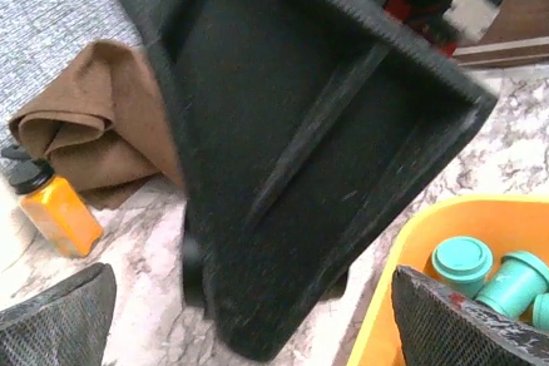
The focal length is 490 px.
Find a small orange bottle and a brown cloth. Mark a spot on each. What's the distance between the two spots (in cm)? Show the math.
Small orange bottle: at (52, 202), depth ≈ 48.4 cm
Brown cloth: at (97, 123), depth ≈ 47.6 cm
Gap in the image plane ≈ 9.0 cm
Depth gap = 48.4 - 47.6 = 0.8 cm
Distance = sqrt(gap in the image plane^2 + depth gap^2) = sqrt(9.0^2 + 0.8^2) = 9.0 cm
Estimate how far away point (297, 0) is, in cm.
9.1
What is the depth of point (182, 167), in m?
0.098
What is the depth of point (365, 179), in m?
0.104
